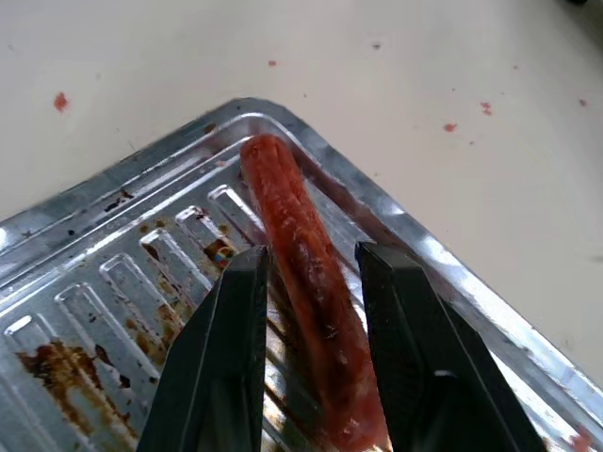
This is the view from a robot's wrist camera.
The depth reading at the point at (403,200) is 132 millimetres.
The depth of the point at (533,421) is 99 millimetres.
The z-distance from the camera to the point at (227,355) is 61 millimetres.
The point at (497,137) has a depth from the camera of 160 millimetres.
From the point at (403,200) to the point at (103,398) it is 107 millimetres.
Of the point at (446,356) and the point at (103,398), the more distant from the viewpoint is the point at (103,398).
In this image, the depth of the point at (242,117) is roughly 129 millimetres.
